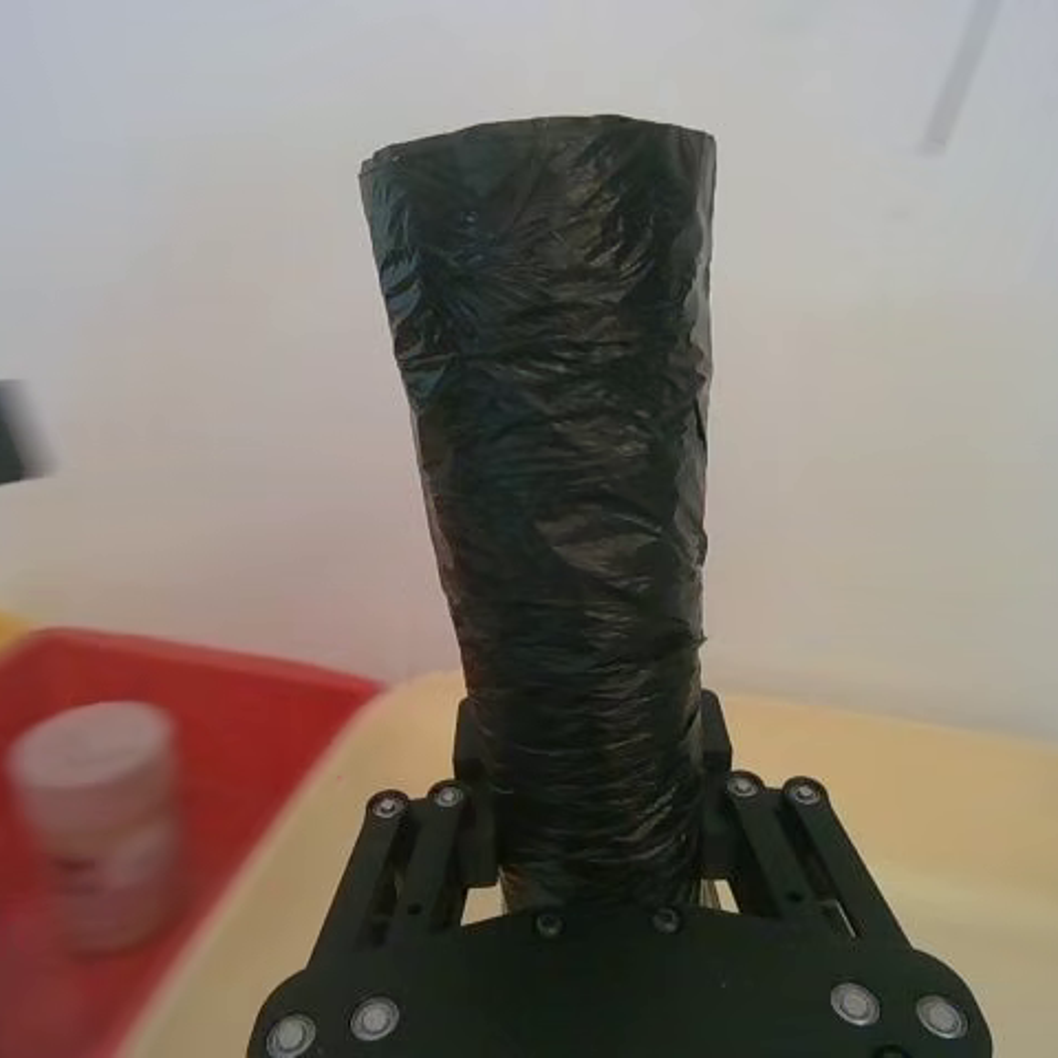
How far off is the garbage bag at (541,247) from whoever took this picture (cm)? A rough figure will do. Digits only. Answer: 10
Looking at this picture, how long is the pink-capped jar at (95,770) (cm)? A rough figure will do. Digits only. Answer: 8
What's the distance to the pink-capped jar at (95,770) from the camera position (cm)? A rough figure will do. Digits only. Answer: 27
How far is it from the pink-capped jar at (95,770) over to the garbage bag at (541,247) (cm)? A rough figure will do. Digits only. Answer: 25
